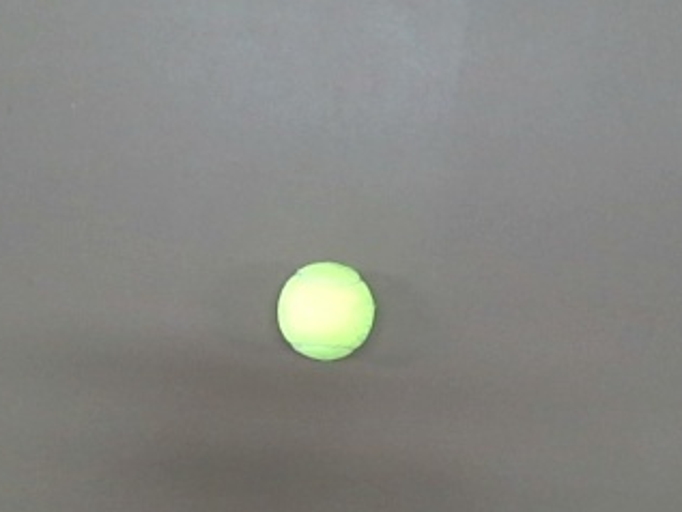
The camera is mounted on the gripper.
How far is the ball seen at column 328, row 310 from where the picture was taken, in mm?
548 millimetres
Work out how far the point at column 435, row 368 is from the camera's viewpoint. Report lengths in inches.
23.8 inches
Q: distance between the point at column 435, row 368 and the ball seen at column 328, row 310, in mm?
106 millimetres
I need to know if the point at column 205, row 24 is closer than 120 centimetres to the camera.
yes
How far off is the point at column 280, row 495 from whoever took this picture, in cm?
61.4 centimetres
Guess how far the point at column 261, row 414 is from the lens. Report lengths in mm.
608 millimetres
